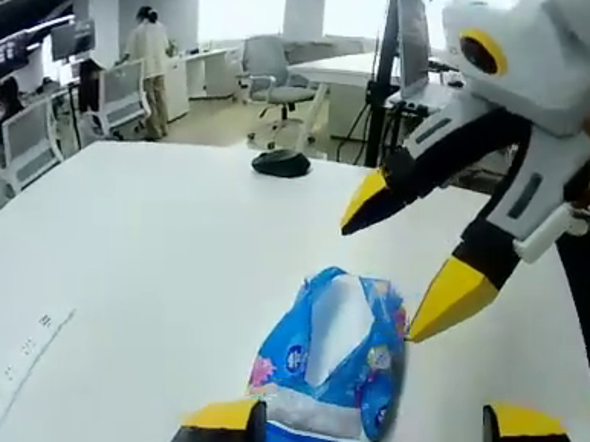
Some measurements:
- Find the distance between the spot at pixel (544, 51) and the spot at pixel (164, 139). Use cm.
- My estimate is 345.9 centimetres.
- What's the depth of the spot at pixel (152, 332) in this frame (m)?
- Depth: 0.289 metres.
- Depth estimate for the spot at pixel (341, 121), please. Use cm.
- About 255.2 centimetres from the camera.
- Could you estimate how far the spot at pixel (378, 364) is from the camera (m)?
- Approximately 0.191 metres.
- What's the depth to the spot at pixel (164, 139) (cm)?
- That's 311.2 centimetres.
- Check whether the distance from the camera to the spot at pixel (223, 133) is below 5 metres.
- Yes
